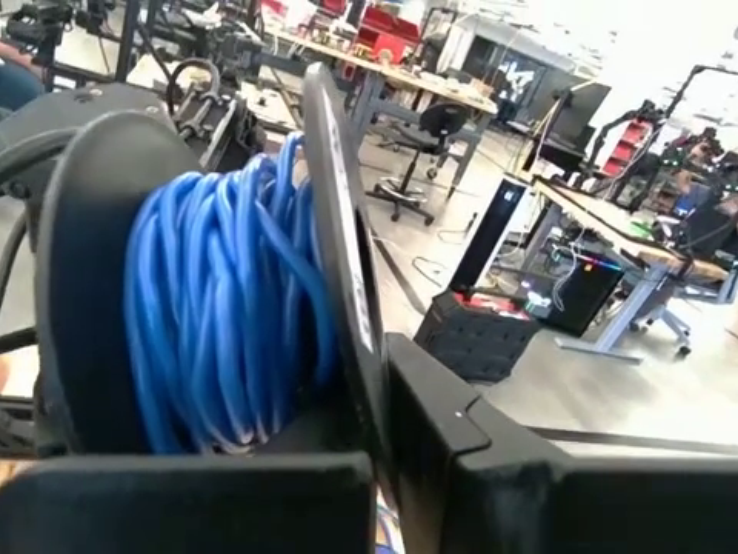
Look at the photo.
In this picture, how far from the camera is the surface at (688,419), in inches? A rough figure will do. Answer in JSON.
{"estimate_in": 114}
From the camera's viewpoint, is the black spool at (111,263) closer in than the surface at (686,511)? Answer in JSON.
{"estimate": false}
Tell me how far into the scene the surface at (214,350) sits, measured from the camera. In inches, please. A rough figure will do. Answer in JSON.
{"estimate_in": 4}
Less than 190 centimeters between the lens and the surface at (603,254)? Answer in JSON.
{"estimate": false}
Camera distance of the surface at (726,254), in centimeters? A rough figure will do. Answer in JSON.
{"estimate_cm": 325}
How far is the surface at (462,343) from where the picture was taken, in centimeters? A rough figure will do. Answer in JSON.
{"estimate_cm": 236}
